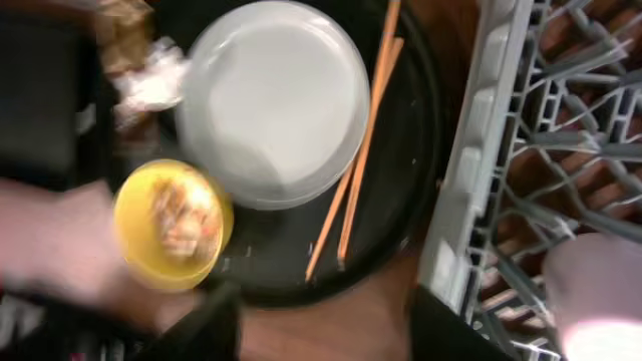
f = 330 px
TCP correction for the chopstick at (397, 44) = 68 mm to the right, then 61 mm up
end effector lateral offset to the black tray at (262, 262) = 61 mm to the left
remaining fingertip advance to the chopstick at (397, 44) = 237 mm
end effector to the black tray at (262, 262) axial = 207 mm
